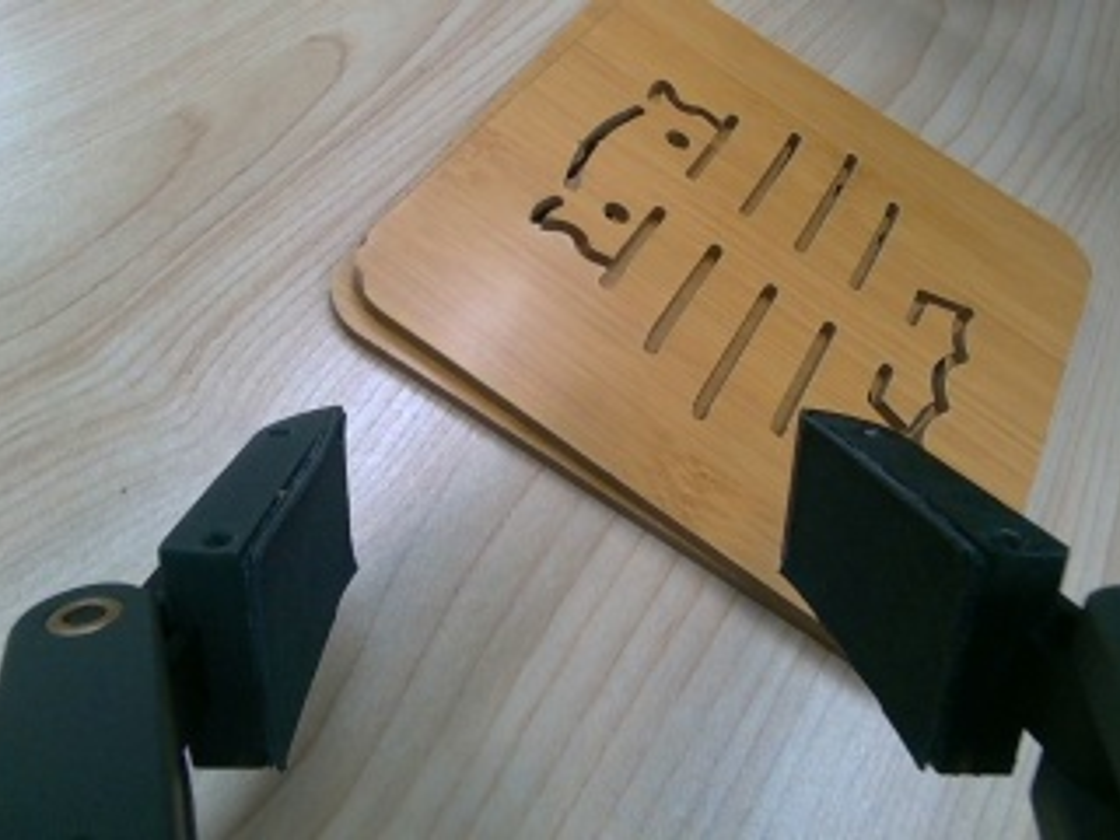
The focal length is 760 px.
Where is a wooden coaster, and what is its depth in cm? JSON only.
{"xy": [687, 257], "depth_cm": 16.5}
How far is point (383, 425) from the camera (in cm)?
14.1
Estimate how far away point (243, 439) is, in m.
0.134
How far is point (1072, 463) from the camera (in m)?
0.175
